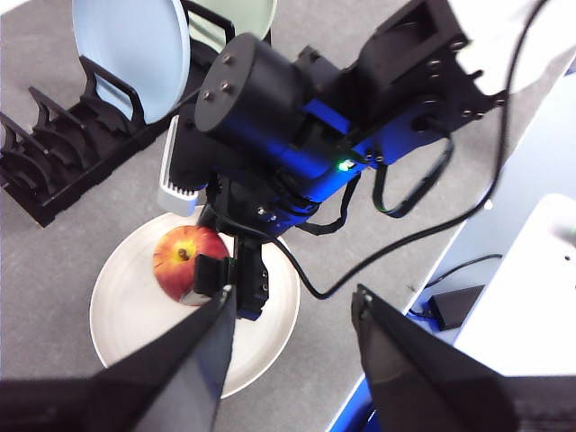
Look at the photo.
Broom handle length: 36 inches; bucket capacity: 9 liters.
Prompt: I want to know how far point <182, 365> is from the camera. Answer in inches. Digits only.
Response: 3.4

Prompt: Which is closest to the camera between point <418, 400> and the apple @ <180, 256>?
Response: point <418, 400>

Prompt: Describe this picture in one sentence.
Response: A black and blue robot arm reaches over a white plate holding a red and yellow apple, next to a black rack with plates standing in it.

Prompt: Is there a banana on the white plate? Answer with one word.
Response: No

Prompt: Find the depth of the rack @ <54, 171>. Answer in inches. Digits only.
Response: 18.6

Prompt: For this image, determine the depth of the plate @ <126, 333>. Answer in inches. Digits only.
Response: 15.5

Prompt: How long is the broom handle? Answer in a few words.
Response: 36 inches

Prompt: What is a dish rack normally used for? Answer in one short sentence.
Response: It holds plates upright so they can dry or be stored.

